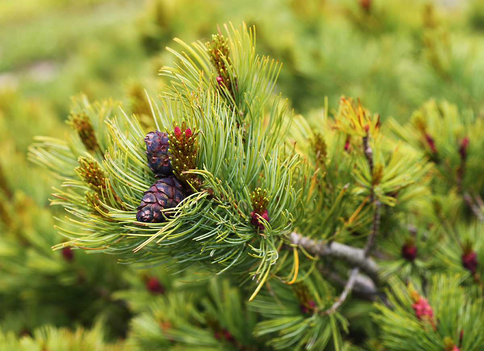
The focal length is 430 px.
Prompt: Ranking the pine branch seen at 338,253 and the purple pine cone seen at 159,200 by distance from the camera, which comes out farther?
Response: the pine branch

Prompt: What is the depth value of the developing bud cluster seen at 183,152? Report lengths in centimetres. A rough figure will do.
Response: 27 cm

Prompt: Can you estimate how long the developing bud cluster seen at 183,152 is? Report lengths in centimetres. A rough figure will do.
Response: 4 cm

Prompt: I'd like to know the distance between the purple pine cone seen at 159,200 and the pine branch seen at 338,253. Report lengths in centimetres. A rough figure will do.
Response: 18 cm

